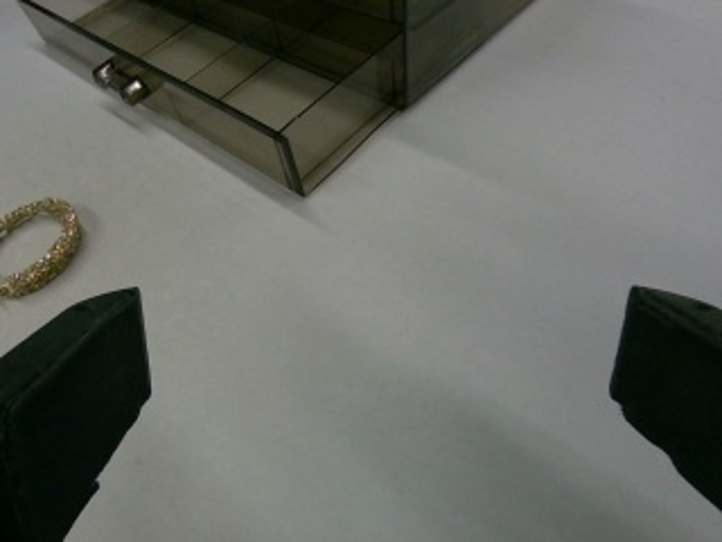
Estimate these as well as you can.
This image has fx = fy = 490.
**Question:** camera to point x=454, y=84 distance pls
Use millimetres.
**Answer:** 224 mm

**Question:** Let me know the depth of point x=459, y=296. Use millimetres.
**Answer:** 158 mm

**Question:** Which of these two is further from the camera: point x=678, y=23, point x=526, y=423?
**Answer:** point x=678, y=23

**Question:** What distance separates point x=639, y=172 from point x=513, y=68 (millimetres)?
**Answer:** 78 mm

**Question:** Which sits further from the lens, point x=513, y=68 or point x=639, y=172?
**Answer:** point x=513, y=68

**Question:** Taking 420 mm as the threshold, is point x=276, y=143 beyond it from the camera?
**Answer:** no

